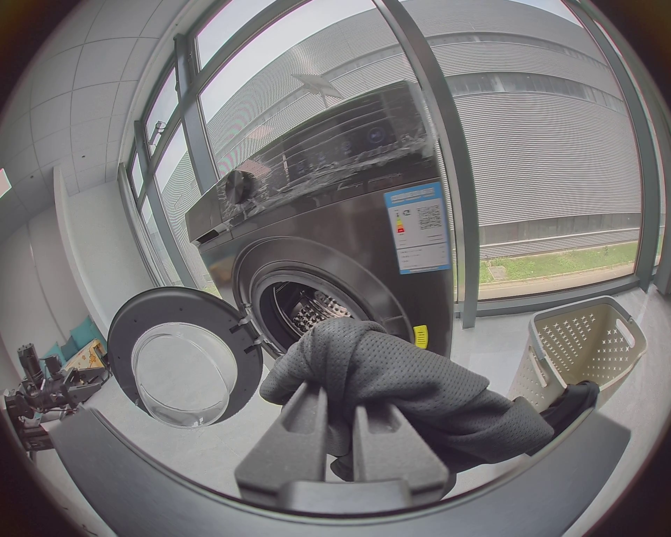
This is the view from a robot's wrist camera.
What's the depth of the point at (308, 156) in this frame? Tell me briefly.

The point at (308, 156) has a depth from the camera of 8.4 in.

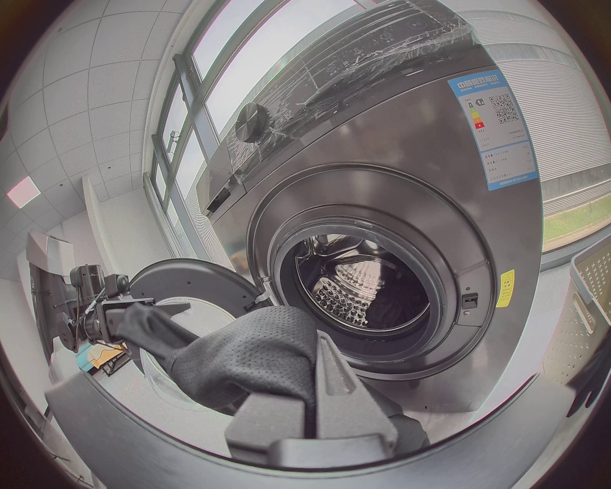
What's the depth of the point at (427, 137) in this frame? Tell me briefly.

The point at (427, 137) has a depth from the camera of 4.5 in.

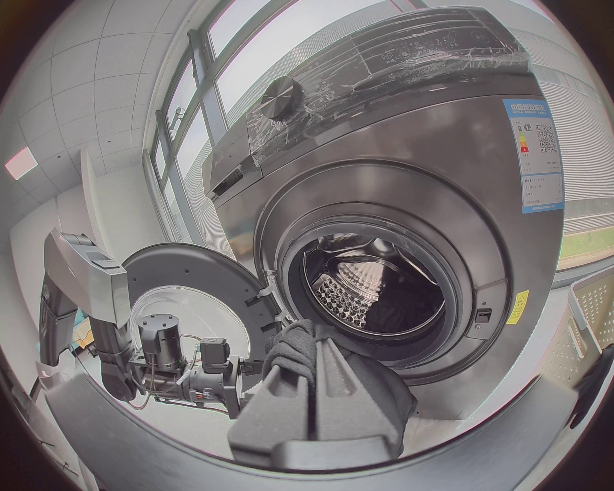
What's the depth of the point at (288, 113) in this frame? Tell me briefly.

The point at (288, 113) has a depth from the camera of 6.7 in.

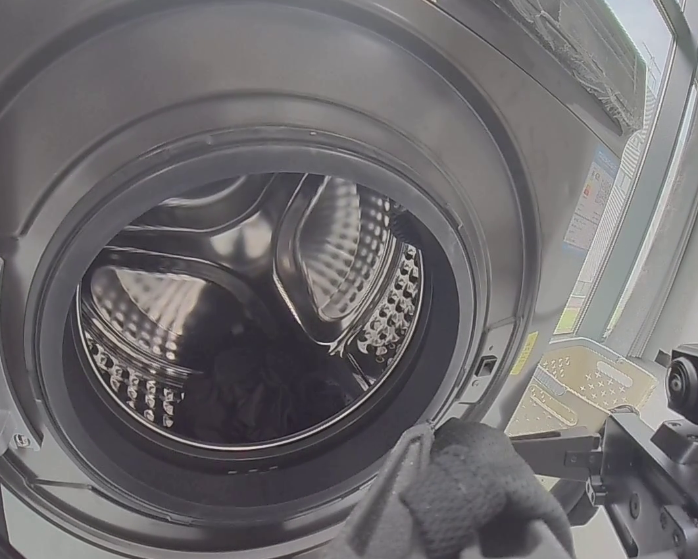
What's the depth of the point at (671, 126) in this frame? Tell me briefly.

The point at (671, 126) has a depth from the camera of 47.9 in.

